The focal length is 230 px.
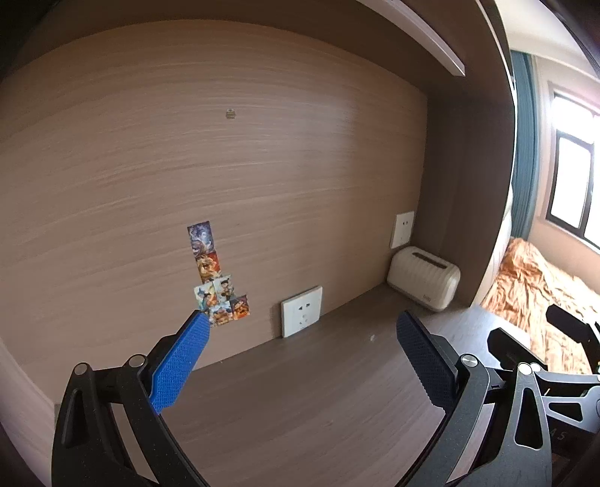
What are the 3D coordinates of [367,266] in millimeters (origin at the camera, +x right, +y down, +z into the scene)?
(142, 35, 474)

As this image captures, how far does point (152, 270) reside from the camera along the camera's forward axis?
0.221 meters

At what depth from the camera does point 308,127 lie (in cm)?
26.6

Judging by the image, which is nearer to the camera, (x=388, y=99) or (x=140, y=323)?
(x=140, y=323)

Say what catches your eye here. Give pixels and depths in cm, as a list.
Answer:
- dark wooden desk (300,405): 27.3 cm

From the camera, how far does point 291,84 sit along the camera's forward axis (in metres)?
0.226

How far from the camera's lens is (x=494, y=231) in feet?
1.206

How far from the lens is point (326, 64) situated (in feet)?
0.776

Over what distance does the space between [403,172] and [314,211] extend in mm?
243

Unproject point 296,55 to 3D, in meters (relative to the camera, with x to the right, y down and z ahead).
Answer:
(-0.004, -0.243, 0.211)

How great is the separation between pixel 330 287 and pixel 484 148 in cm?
44.8

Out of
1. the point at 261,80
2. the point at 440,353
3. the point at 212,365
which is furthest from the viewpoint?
the point at 212,365

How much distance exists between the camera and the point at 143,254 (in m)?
0.208

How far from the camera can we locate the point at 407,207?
1.595 ft

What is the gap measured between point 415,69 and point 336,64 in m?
0.150

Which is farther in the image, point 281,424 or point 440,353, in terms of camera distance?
point 281,424

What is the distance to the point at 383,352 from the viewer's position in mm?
360

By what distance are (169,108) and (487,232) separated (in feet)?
1.930
